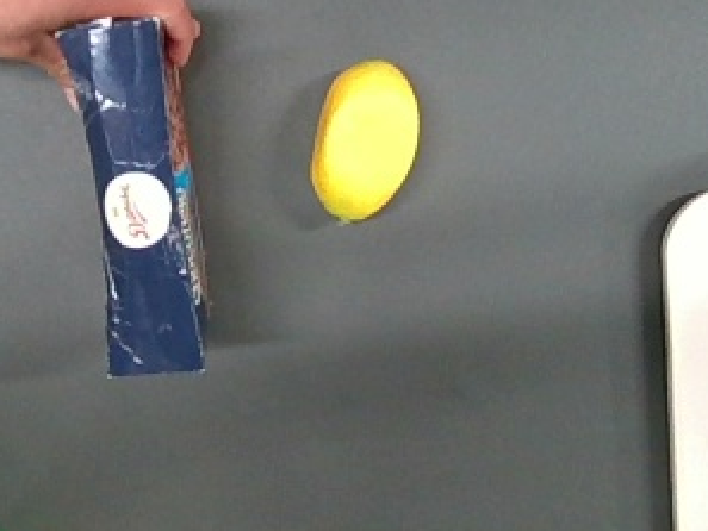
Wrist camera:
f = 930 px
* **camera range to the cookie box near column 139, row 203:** 0.42 metres
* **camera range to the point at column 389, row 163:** 0.49 metres
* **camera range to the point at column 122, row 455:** 0.54 metres
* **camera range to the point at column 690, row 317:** 0.57 metres
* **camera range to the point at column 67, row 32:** 0.40 metres
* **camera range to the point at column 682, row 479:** 0.59 metres
